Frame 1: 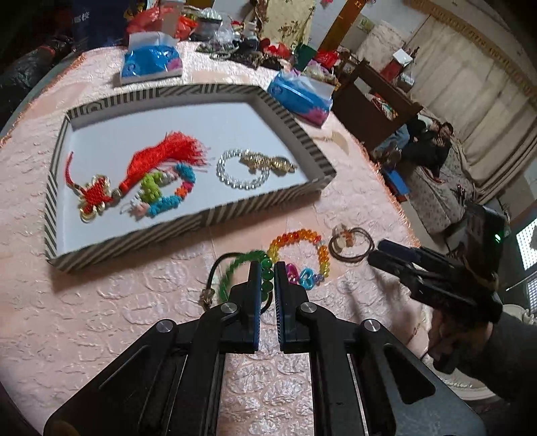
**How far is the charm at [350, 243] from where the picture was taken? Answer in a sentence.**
Along the camera's viewing axis, the charm at [350, 243] is 251 mm out.

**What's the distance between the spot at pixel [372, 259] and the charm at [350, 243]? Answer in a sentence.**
The estimated distance from the charm at [350, 243] to the spot at pixel [372, 259] is 55 mm.

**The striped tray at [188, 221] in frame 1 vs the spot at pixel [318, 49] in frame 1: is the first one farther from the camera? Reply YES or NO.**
NO

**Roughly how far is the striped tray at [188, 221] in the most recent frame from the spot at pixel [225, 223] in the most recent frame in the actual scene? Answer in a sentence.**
As the crow flies, the striped tray at [188, 221] in the most recent frame to the spot at pixel [225, 223] in the most recent frame is 48 mm.

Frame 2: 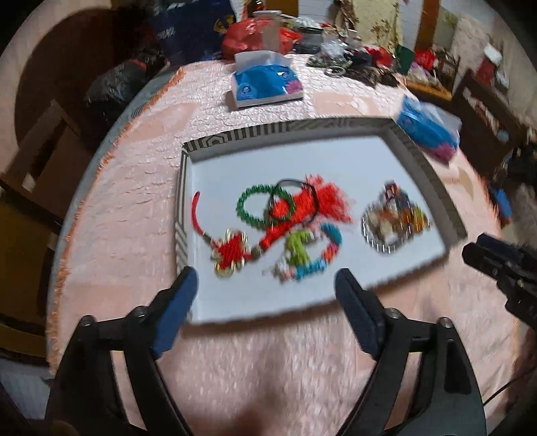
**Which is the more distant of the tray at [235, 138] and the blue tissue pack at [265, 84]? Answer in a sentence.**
Between the tray at [235, 138] and the blue tissue pack at [265, 84], the one lying at greater depth is the blue tissue pack.

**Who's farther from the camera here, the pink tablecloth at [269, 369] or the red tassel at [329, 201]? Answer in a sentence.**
Measured from the camera, the farther of the pink tablecloth at [269, 369] and the red tassel at [329, 201] is the red tassel.

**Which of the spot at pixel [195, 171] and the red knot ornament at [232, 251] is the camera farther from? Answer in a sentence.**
Of the spot at pixel [195, 171] and the red knot ornament at [232, 251], the camera is farther from the spot at pixel [195, 171].

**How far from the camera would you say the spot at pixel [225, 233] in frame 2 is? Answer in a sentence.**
The camera's distance to the spot at pixel [225, 233] in frame 2 comes out to 221 mm.

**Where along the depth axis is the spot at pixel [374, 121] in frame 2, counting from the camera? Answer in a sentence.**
The spot at pixel [374, 121] in frame 2 has a depth from the camera of 271 mm.

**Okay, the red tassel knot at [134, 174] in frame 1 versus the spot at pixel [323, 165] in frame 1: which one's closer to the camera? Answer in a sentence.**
Between the red tassel knot at [134, 174] in frame 1 and the spot at pixel [323, 165] in frame 1, the one closer to the camera is the red tassel knot at [134, 174] in frame 1.

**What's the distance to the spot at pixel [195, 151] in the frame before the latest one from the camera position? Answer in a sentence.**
The spot at pixel [195, 151] in the frame before the latest one has a depth from the camera of 234 mm.

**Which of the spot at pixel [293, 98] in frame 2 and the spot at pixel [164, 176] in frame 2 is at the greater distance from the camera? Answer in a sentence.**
Of the spot at pixel [293, 98] in frame 2 and the spot at pixel [164, 176] in frame 2, the one sitting further away is the spot at pixel [293, 98] in frame 2.

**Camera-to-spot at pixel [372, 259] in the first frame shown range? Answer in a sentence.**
The scene depth at the spot at pixel [372, 259] in the first frame shown is 197 mm.

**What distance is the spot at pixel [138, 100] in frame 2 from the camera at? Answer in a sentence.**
Judging by eye, the spot at pixel [138, 100] in frame 2 is 451 mm from the camera.

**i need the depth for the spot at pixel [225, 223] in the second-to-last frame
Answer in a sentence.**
The estimated depth of the spot at pixel [225, 223] in the second-to-last frame from the camera is 204 mm.

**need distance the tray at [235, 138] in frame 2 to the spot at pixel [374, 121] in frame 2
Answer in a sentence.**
The spot at pixel [374, 121] in frame 2 lies at a distance from the tray at [235, 138] in frame 2 of about 221 mm.

